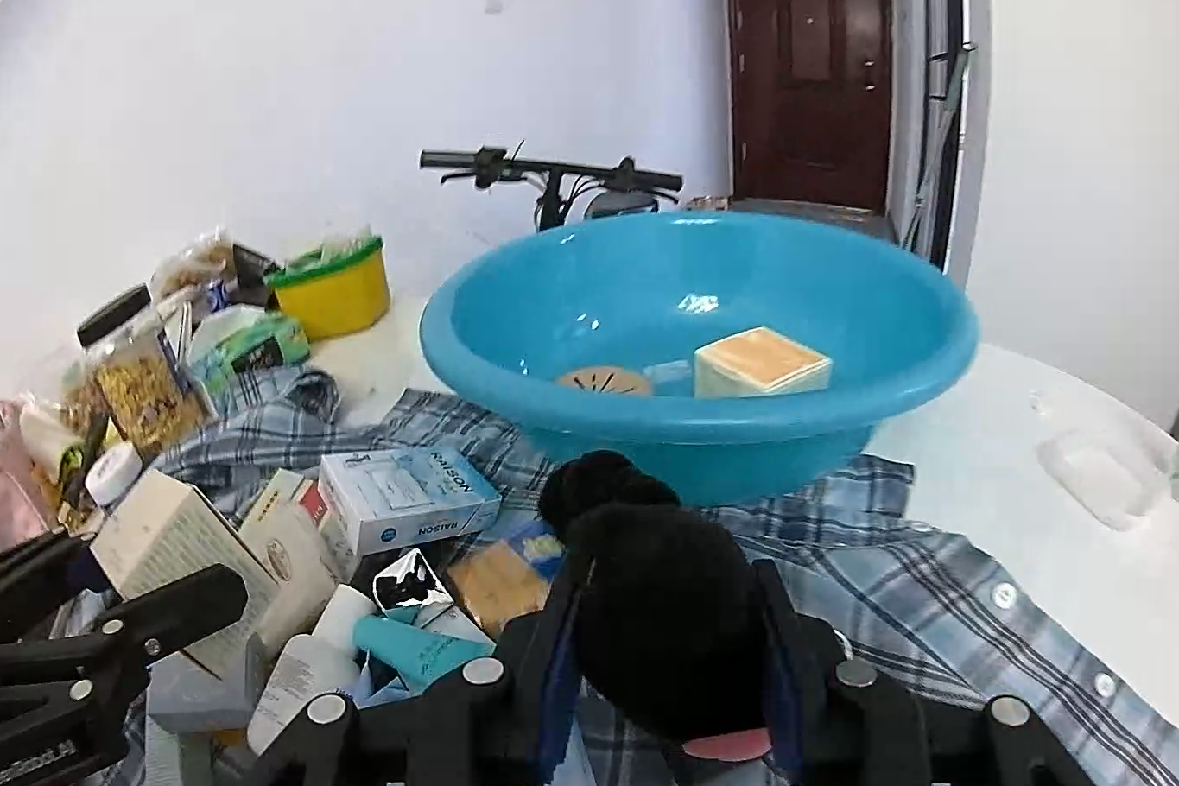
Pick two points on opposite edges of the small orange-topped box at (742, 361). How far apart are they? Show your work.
Physical size ≈ 7.7 cm
Opposite edges: (695, 364), (828, 358)
Apparent size = √((828 - 695)² + (364 - 358)²) = 133 px
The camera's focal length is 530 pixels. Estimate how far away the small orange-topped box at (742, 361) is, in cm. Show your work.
Distance from the camera = focal length × physical size / apparent size = 530 × 7.7 / 133 = 30.7 cm
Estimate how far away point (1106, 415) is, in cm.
33.2
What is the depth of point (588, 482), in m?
0.13
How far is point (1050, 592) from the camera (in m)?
0.21
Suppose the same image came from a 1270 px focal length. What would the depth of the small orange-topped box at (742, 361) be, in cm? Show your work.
Distance from the camera = focal length × physical size / apparent size = 1270 × 7.7 / 133 = 73.5 cm
